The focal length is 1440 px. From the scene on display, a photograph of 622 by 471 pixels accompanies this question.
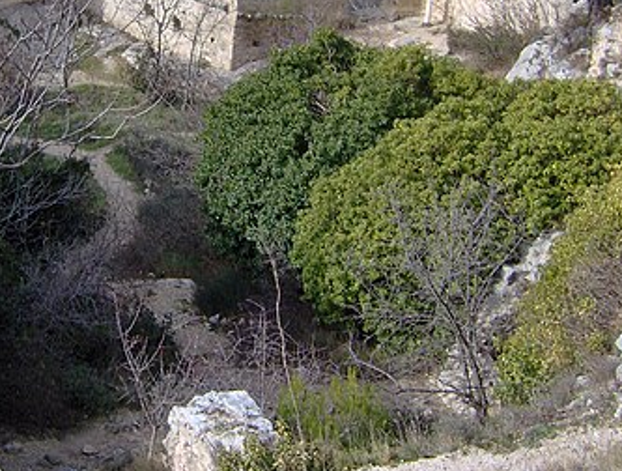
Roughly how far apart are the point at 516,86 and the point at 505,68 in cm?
381

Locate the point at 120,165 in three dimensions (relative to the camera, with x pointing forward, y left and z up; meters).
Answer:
(15.32, 2.03, 0.74)

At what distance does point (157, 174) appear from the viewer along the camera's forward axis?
1501 cm

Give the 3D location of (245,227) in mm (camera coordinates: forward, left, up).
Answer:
(12136, 549, 70)

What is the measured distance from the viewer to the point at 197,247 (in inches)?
520

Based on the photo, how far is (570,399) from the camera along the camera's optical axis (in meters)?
7.46

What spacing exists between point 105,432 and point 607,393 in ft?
9.29

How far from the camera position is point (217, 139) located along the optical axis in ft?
41.8

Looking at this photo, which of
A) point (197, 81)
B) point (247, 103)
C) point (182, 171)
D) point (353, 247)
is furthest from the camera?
point (197, 81)

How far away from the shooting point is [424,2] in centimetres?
1849

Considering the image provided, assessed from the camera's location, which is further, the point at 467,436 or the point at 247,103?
the point at 247,103

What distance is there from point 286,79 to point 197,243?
181 cm

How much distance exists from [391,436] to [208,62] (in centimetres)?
1189

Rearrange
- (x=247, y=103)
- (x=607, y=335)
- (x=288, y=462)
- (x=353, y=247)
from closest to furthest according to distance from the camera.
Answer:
(x=288, y=462), (x=607, y=335), (x=353, y=247), (x=247, y=103)

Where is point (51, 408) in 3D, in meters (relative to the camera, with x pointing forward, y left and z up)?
(8.37, 1.51, -1.01)

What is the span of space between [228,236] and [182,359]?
2.88m

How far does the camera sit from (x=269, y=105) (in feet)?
41.0

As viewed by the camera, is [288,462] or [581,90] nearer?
[288,462]

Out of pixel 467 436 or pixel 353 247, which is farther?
pixel 353 247

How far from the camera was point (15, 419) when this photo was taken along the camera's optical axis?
8.21m

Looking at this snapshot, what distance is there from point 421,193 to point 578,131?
130cm

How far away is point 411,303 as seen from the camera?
33.3ft

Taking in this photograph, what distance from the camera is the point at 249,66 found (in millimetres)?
18278
